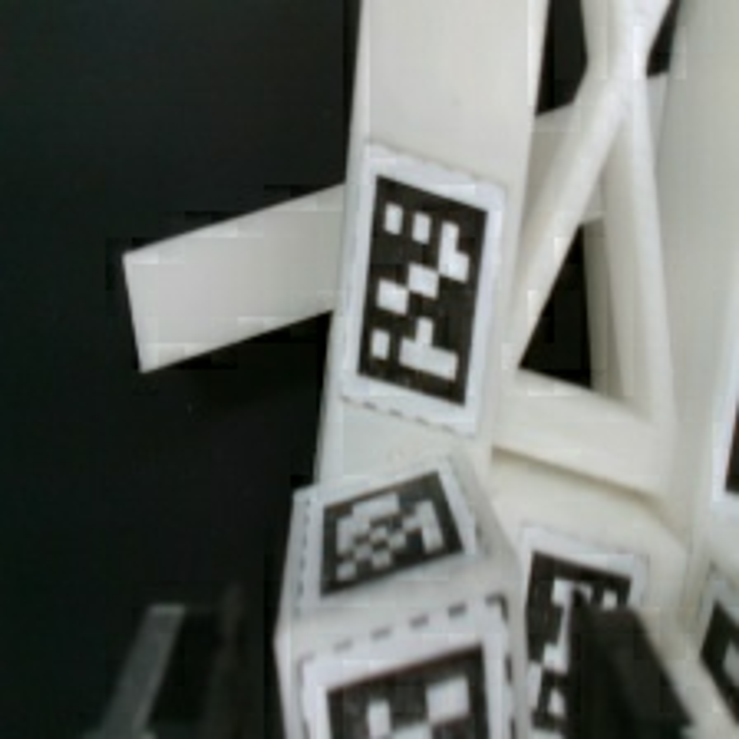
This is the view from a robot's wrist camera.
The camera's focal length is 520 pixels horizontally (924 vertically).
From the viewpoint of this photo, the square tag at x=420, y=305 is 90 mm away.
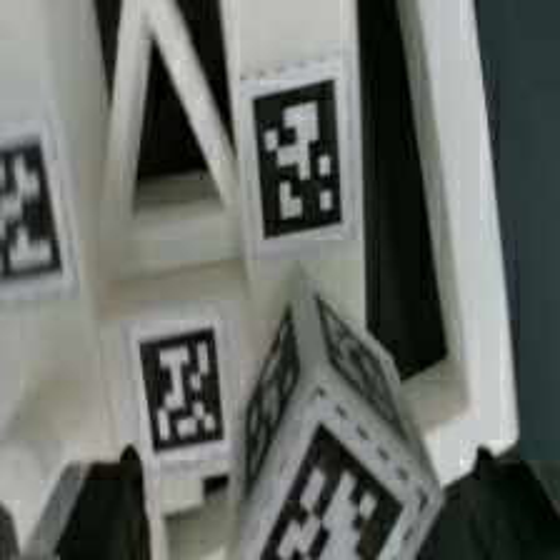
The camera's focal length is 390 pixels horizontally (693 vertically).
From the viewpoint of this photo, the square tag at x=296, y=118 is 94 mm away.
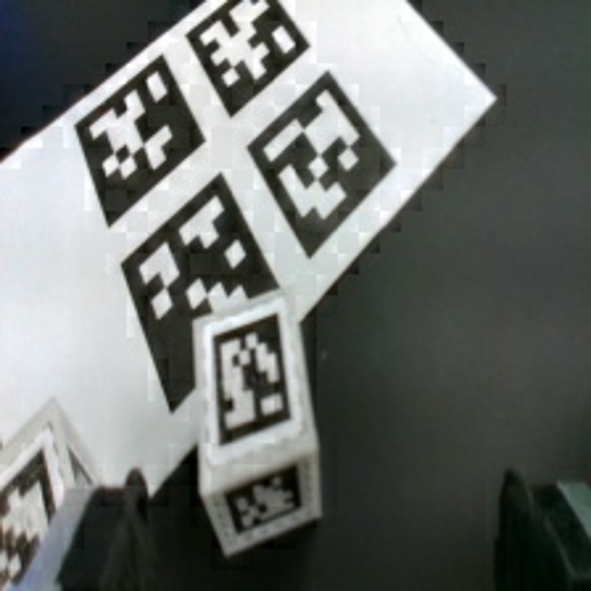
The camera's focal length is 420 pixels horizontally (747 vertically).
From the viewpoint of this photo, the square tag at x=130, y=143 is 195 mm away.
